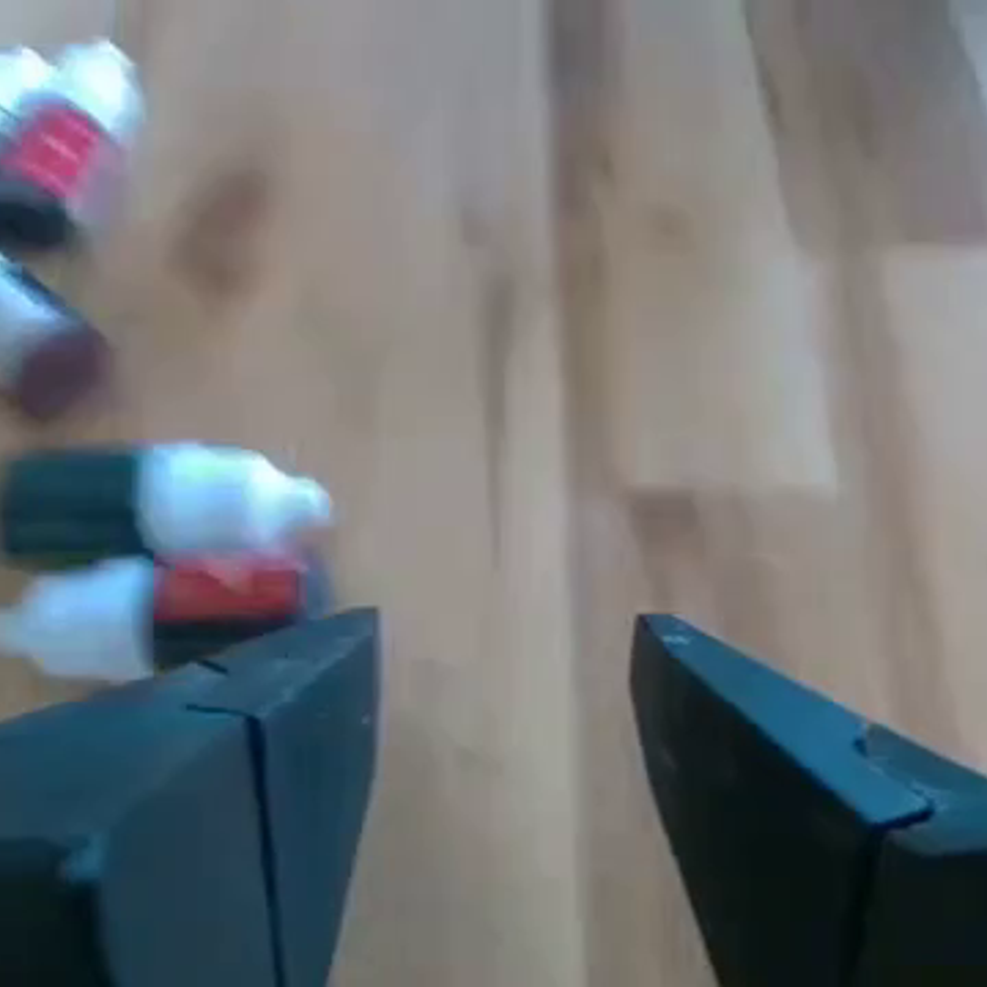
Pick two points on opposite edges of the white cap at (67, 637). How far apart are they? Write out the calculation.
Physical span ≈ 1.5 cm
Endpoints: (66, 677), (69, 573)
Span in the image = √((69 - 66)² + (677 - 573)²) = 104 px
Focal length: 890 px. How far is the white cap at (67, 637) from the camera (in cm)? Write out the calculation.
Distance = focal length · physical span / span in the image = 890 · 1.5 / 104 = 12.8 cm
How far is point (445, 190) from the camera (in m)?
0.178
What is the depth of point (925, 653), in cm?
13.1
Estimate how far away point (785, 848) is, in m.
0.070
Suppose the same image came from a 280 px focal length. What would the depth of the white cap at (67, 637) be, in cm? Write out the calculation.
Distance = focal length · physical span / span in the image = 280 · 1.5 / 104 = 4.0 cm
